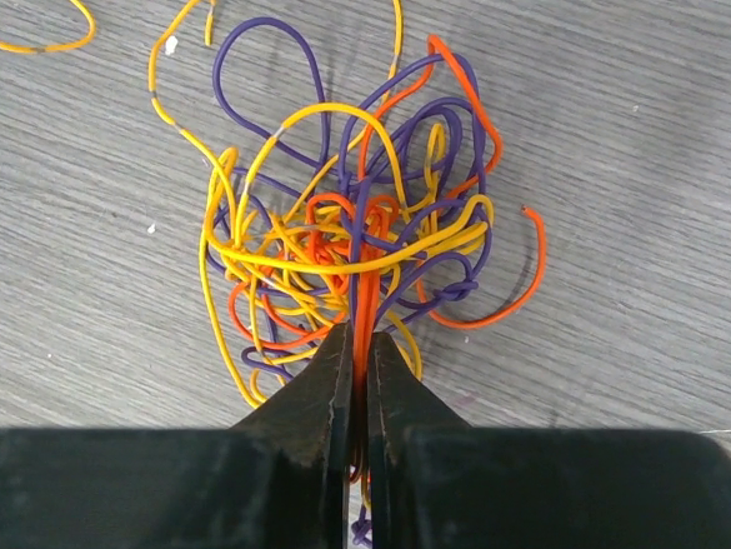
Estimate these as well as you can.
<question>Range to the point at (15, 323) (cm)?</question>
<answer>Approximately 22.0 centimetres.</answer>
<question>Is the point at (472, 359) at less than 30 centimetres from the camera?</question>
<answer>Yes.</answer>
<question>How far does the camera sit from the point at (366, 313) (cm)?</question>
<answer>It's 12.3 centimetres away.</answer>
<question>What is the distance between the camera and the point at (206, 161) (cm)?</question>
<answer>It's 18.1 centimetres away.</answer>
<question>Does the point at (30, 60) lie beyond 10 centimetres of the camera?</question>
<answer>Yes.</answer>
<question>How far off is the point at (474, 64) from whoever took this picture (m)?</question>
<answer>0.154 metres from the camera.</answer>
